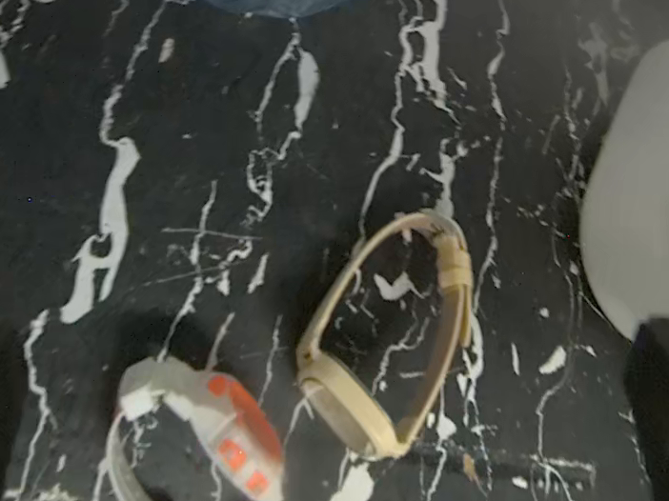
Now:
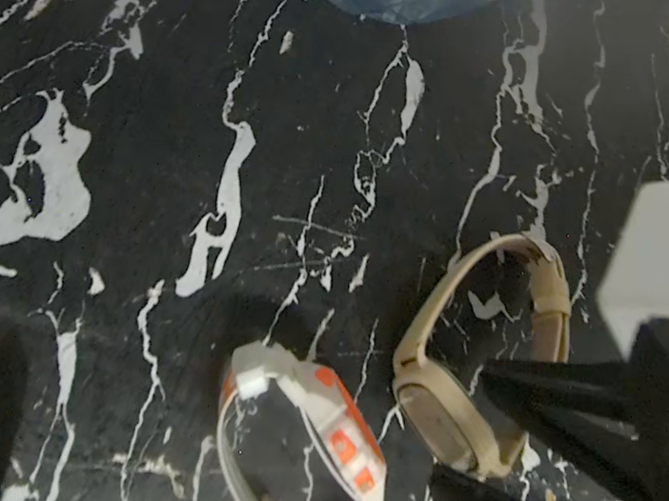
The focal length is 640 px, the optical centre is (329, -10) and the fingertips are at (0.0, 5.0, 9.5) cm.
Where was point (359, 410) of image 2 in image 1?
[261, 411]
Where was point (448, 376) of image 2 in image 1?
[343, 366]
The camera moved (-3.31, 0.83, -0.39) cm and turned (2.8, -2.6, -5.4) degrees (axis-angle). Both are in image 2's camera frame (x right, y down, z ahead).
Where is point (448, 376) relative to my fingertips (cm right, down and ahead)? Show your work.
In image 1: (343, 366)
Lens distortion: small
Without the rotation = (343, 366) rotated by (-2.8, 2.6, 5.4) degrees = (335, 411)
Disparity in x = 335 - 448 = -113 px
Pixels from centre = 335 - 329 = 6 px
Depth = (focal length · move right - pixels from centre · move ahead) / disparity = (640 · (-3.31) - 6 · (-0.39)) / (-113) = (-2118.4 - (-2.34)) / (-113) = -2116.06 / (-113) = 18.7 cm
Right of the camera ≈ 3.5 cm
Down from the camera ≈ 10.6 cm
From the fingertips = (right, down, depth) - fingertips = (3.5, 10.6, 18.7) - (0.0, 5.0, 9.5) = (3.5, 5.6, 9.2) cm
Between the fingers? no
